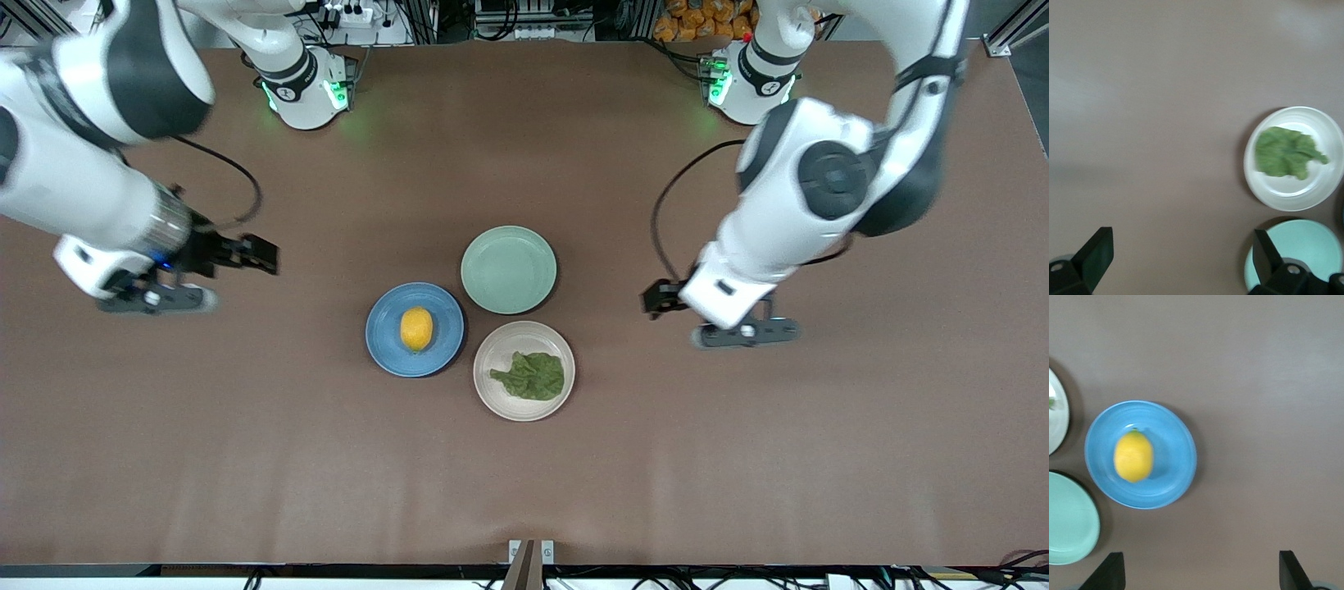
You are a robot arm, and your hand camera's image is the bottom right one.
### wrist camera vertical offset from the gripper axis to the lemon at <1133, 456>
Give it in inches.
1.3 up

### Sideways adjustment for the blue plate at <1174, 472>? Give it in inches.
2.8 left

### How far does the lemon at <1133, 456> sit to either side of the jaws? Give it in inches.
5.0 left

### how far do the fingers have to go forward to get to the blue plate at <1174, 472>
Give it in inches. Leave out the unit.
12.8

